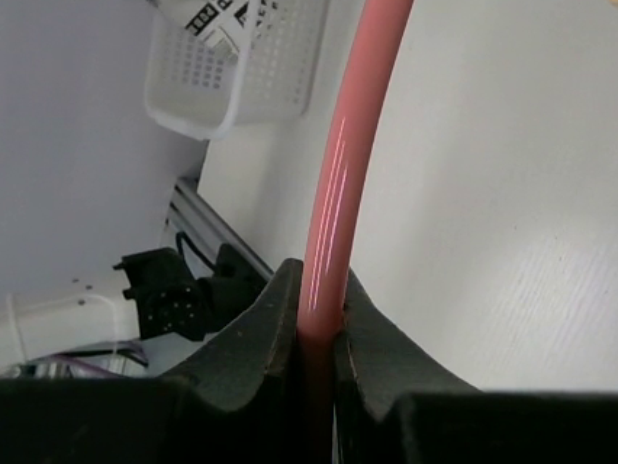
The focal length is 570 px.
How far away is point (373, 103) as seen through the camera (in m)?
0.087

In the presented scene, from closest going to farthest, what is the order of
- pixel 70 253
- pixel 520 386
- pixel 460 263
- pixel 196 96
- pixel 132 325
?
pixel 520 386, pixel 460 263, pixel 132 325, pixel 196 96, pixel 70 253

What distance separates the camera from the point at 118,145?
0.826m

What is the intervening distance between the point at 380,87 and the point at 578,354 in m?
0.317

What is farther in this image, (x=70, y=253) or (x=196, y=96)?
(x=70, y=253)

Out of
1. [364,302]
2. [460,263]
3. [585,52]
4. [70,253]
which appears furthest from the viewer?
[70,253]

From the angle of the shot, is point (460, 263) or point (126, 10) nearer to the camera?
point (460, 263)

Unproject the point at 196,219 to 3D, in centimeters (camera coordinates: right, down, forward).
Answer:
(-15.8, -1.8, 80.9)

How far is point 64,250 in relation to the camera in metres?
0.853

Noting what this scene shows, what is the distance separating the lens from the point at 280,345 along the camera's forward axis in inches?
3.53

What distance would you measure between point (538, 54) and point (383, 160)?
0.543 ft

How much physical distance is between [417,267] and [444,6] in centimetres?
21.3

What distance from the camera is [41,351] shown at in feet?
1.765

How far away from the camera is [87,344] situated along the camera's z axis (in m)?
0.558

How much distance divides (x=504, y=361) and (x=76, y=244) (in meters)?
0.674

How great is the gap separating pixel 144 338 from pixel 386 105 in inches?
12.84

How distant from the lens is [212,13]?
0.534 meters

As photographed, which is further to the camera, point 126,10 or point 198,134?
point 126,10

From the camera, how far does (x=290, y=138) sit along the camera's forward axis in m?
0.627

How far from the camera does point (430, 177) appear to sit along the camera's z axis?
0.452m

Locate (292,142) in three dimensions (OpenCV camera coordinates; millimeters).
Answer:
(-18, -99, 624)

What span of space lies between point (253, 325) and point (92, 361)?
820 mm

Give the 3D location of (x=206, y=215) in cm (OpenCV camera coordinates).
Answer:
(-13.9, -2.4, 78.3)
